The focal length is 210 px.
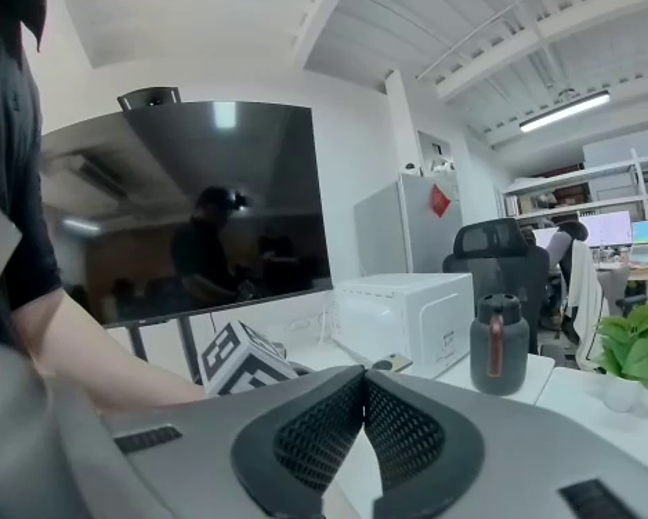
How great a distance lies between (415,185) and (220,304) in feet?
3.395

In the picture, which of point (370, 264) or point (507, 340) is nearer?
point (507, 340)

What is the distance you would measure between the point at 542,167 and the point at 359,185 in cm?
394.6

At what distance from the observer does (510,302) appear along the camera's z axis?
1.034ft

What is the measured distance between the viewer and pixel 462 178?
5.687ft

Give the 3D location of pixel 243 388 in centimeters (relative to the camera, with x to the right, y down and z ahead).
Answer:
(-7.7, 11.7, 17.2)

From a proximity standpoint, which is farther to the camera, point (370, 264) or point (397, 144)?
point (397, 144)

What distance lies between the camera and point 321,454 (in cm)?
6.6

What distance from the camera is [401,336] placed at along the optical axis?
43.4 cm

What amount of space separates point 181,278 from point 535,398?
37.41 inches

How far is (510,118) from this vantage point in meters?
1.969

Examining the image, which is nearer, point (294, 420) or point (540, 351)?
point (294, 420)

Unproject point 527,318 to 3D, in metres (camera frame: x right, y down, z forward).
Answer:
(0.850, 0.254, 0.609)

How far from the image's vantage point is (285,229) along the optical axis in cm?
68.4

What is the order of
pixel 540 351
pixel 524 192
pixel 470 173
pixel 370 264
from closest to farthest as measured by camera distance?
pixel 540 351
pixel 370 264
pixel 470 173
pixel 524 192

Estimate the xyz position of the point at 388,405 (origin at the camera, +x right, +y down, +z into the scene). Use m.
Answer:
(0.025, 0.063, 0.075)

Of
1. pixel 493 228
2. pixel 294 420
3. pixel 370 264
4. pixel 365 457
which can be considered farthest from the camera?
pixel 370 264

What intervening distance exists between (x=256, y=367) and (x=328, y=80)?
6.896 ft

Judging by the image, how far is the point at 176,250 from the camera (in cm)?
57.3

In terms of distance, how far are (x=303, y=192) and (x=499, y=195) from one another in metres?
3.296

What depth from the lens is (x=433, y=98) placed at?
65.58 inches

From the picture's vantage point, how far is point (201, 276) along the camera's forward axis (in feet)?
1.951

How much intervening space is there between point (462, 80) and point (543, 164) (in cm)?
268.8
